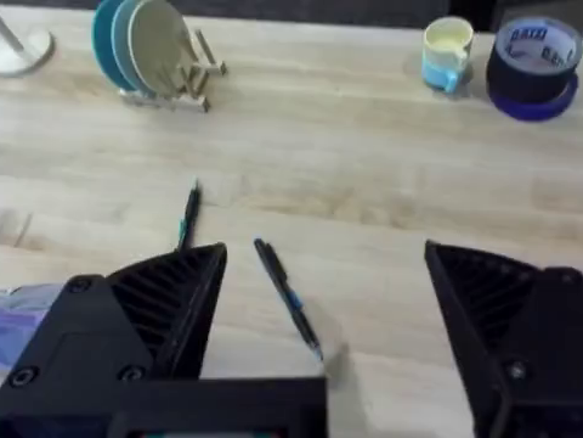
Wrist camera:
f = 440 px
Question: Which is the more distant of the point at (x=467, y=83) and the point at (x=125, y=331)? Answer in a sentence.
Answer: Comparing the point at (x=125, y=331) and the point at (x=467, y=83), the more distant object is the point at (x=467, y=83).

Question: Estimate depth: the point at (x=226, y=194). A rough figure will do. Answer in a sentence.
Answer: In this image, the depth of the point at (x=226, y=194) is roughly 21in.

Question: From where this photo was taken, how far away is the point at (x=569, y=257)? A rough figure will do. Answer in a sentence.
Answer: The depth of the point at (x=569, y=257) is 17in.

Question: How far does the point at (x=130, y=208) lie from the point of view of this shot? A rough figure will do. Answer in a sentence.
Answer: From the lens, the point at (x=130, y=208) is about 21in away.

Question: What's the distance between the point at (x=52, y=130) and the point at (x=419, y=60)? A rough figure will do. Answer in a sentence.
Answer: A string stretched from the point at (x=52, y=130) to the point at (x=419, y=60) would measure 20in.

